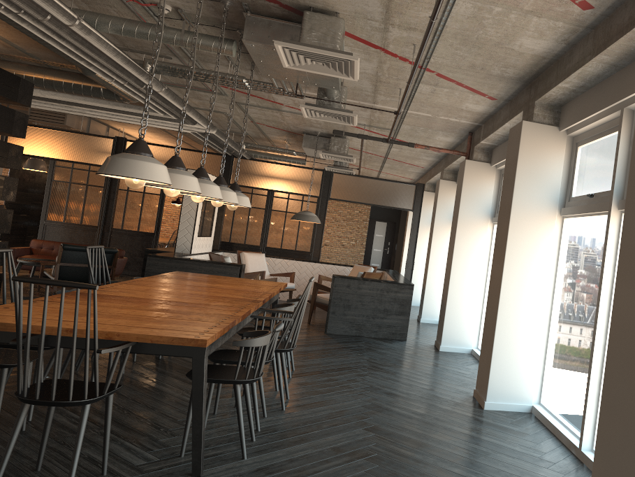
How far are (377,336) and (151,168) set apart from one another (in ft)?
18.3

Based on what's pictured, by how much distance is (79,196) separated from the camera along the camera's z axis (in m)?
14.1

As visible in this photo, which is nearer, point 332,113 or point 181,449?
point 181,449

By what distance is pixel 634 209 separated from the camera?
2.63 m

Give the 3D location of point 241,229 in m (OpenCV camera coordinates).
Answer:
(-1.57, -0.19, 13.93)

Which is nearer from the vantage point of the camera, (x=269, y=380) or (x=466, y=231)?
(x=269, y=380)

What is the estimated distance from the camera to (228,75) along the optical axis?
6.67 meters

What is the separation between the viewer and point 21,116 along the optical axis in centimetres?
825

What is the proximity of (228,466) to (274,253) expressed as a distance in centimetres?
1028

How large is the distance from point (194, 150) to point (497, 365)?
30.2 ft

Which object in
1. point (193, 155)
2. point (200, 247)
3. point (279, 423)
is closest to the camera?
point (279, 423)

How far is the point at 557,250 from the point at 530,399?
1.41 m

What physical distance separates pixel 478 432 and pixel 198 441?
210 cm

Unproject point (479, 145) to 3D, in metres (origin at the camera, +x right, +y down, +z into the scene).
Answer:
(2.17, -1.28, 7.75)

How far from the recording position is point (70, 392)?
125 inches

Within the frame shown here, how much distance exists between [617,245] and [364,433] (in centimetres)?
230

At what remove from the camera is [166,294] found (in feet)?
16.2

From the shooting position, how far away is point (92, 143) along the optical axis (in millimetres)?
13027

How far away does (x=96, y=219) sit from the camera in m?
14.1

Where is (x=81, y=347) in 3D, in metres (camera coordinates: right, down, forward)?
(-1.16, 0.56, 3.53)

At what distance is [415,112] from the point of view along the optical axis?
7.47 m

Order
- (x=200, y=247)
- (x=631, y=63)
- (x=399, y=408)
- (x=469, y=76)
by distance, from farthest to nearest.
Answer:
(x=200, y=247) → (x=469, y=76) → (x=399, y=408) → (x=631, y=63)

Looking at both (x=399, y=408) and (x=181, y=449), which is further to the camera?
(x=399, y=408)
